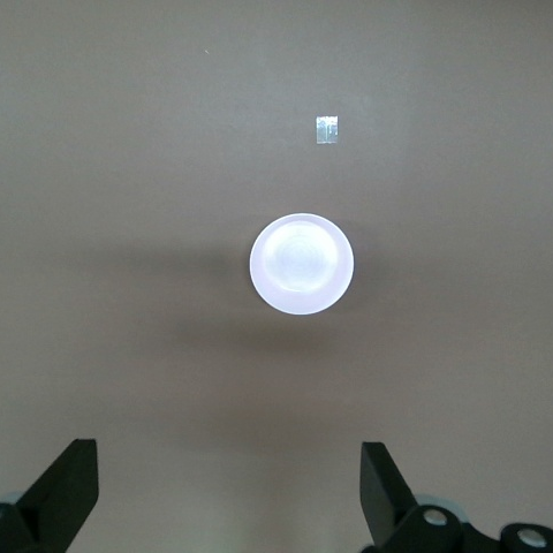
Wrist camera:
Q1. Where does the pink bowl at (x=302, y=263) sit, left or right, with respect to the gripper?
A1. Right

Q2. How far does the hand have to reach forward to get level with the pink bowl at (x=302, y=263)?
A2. Approximately 39.7 centimetres

